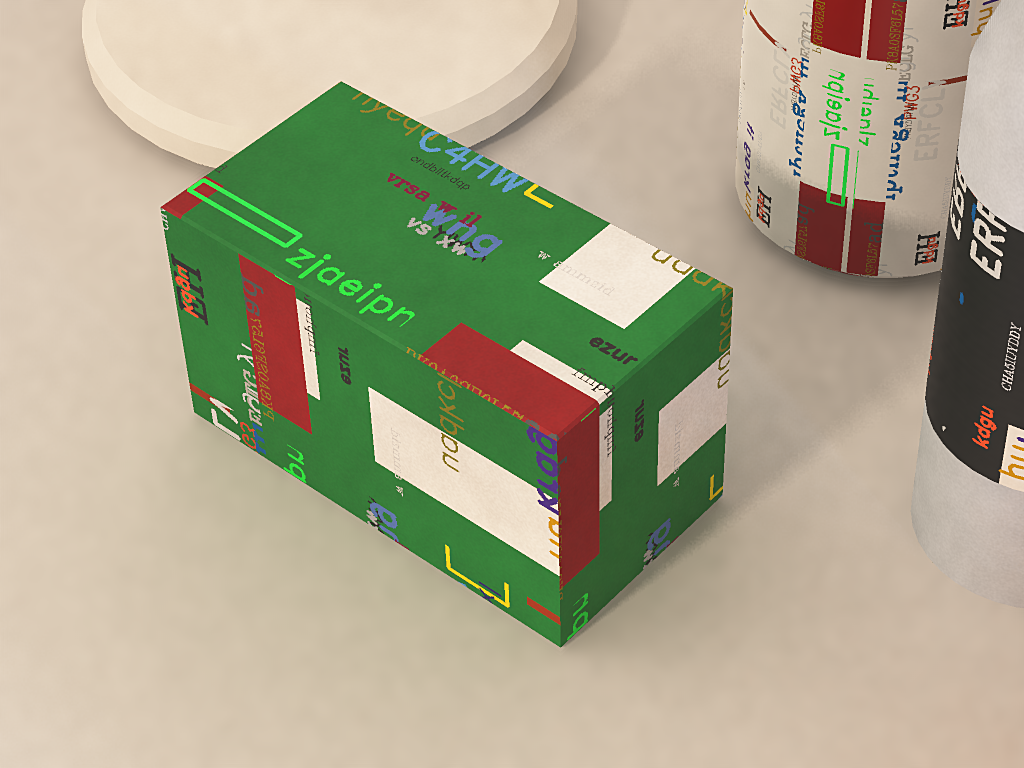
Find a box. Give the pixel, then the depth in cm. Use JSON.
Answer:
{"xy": [454, 355], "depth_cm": 55.5}

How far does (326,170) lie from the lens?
1.979 feet

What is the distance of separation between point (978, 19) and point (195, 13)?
251 mm

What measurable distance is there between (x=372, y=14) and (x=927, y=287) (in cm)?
19.0

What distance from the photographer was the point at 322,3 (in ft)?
2.446

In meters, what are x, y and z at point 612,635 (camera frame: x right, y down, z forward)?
(0.024, 0.060, 0.589)

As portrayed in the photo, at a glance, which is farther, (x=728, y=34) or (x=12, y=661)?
(x=728, y=34)

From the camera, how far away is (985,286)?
1.752ft

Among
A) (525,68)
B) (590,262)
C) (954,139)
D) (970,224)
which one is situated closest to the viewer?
(970,224)

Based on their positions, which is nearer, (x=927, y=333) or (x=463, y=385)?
(x=463, y=385)

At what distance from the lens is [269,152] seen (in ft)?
1.997

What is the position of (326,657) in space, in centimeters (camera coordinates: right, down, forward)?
(-4.4, 6.5, 58.7)

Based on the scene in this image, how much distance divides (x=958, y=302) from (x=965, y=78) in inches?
3.89

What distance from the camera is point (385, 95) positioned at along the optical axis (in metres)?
0.712

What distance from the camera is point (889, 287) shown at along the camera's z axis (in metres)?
0.675

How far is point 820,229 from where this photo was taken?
0.664 metres

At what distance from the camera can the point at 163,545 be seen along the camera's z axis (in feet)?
2.013

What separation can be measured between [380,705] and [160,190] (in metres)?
0.203
